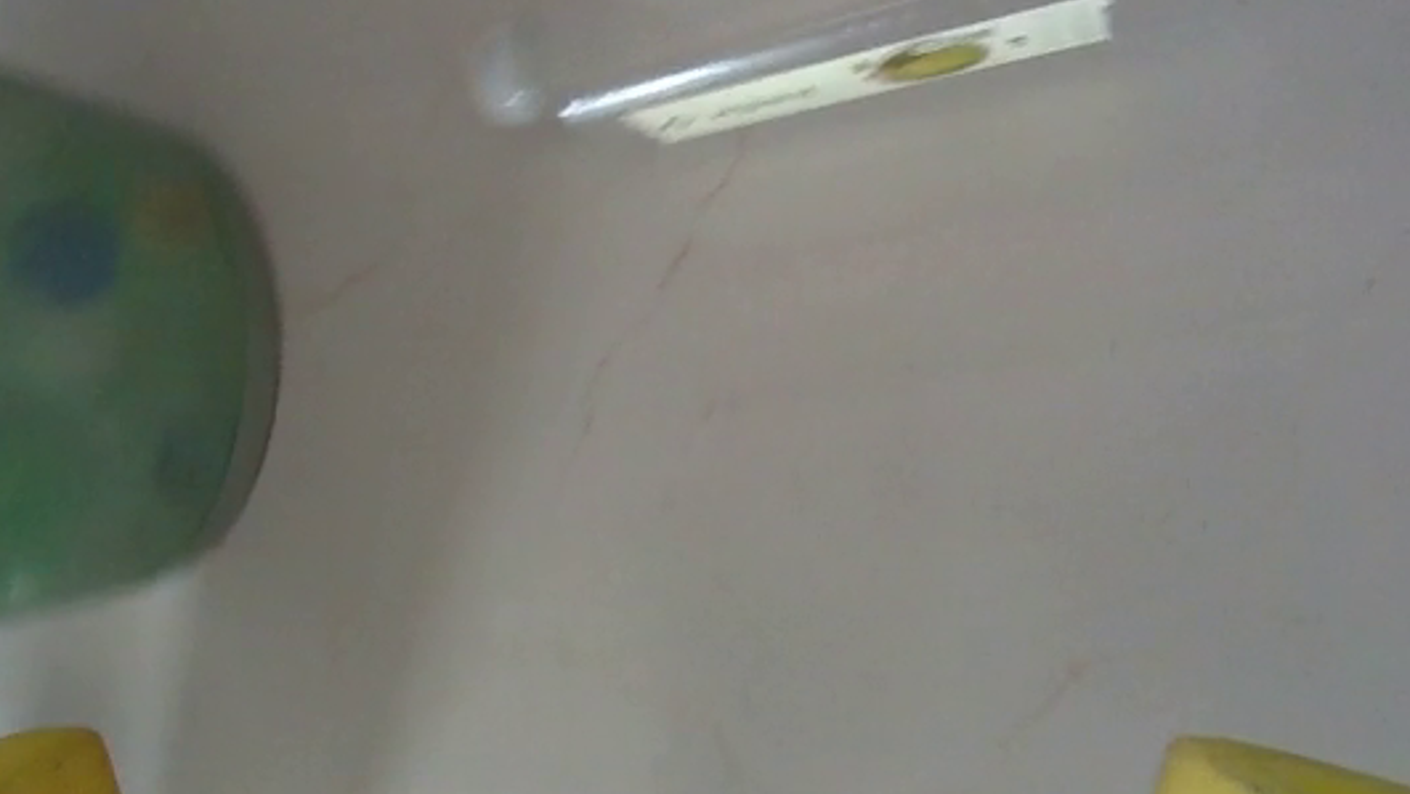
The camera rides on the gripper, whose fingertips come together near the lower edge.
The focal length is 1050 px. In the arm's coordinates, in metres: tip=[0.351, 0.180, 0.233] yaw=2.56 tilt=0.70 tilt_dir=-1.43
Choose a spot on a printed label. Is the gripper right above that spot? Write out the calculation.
Printed label: pixel (1063, 27)
Going straight down, the gripper lands at: (1015, 565)
Gap right in the picture ~ 0.019 m
Gap up in the picture ~ 0.132 m
Picture right, in the arm's axes = (cos(yaw), sin(yaw)) = (cos(2.56), sin(2.56)) = (-0.836, 0.549)
Picture up, in the arm's axes = (-sin(yaw), cos(yaw)) = (-0.549, -0.836)
Move = gap right * picture right + gap up * picture up = 0.019 * (-0.836, 0.549) + 0.132 * (-0.549, -0.836) = (-0.088, -0.100) m
Target = tip + move = (0.351, 0.180) + (-0.088, -0.100) = (0.263, 0.080) m
Distance to move = sqrt((-0.088)**2 + (-0.100)**2) = 0.133 m
Lined up (within 0.02 m)? 0.133 >= 0.02, so no
